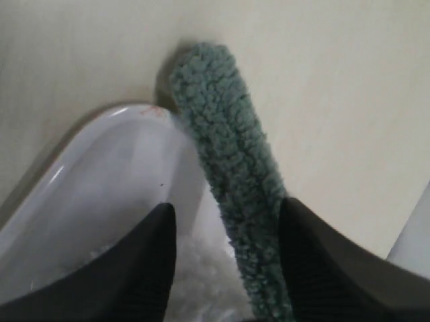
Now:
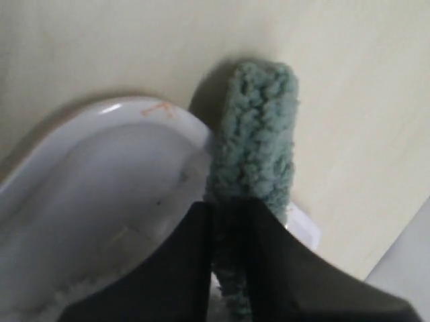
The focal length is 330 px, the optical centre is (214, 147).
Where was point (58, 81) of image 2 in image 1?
[84, 95]
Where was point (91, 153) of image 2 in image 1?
[109, 143]
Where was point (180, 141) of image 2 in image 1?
[171, 134]
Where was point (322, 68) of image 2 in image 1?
[277, 73]
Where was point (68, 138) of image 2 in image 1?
[93, 132]
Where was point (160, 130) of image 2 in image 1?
[155, 125]
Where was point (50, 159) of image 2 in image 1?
[82, 147]
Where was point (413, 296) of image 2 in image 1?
hidden
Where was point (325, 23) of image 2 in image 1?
[271, 39]
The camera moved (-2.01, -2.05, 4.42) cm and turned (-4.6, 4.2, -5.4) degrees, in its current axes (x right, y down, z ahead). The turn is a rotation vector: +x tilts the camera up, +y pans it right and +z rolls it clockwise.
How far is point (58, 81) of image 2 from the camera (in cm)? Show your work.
Same point in image 1: (84, 95)
Lens distortion: small
With the camera's turn undone = (84, 95) rotated by (4.6, -4.2, 5.4) degrees = (60, 51)
Shift in y = 51 - 81 = -30 px
Pixels from centre = 51 - 147 = -96 px
Depth = (focal length * move down - pixels from centre * move ahead) / shift = (330 * (-2.05) - (-96) * 4.42) / (-30) = (-676.5 - (-424.32)) / (-30) = -252.18 / (-30) = 8.4 cm
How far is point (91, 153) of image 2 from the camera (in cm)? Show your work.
Same point in image 1: (109, 143)
Lens distortion: small
With the camera's turn undone = (109, 143) rotated by (4.6, -4.2, 5.4) degrees = (83, 105)
Shift in y = 105 - 153 = -48 px
Pixels from centre = 105 - 147 = -42 px
Depth = (focal length * move down - pixels from centre * move ahead) / shift = (330 * (-2.05) - (-42) * 4.42) / (-48) = (-676.5 - (-185.64)) / (-48) = -490.86 / (-48) = 10.2 cm
